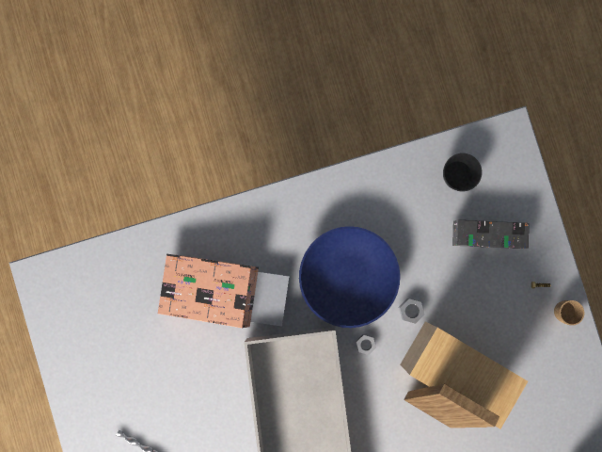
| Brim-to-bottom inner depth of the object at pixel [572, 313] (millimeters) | 30 |
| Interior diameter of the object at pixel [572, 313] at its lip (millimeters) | 32 |
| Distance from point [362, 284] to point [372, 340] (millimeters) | 81 |
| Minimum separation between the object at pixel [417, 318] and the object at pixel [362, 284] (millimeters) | 23 |
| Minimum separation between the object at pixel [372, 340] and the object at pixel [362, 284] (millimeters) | 26 |
